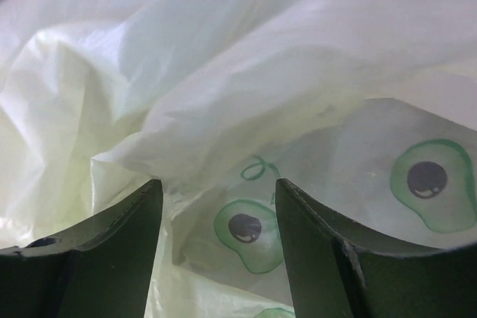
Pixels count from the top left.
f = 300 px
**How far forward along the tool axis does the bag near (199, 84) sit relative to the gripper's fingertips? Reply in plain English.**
Along the tool axis, the bag near (199, 84) sits beyond the tool tip by 34 mm.

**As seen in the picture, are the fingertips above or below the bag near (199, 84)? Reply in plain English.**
The fingertips appear below the bag near (199, 84) in the picture.

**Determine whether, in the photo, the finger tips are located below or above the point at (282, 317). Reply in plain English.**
The finger tips appear above the point at (282, 317) in the photo.

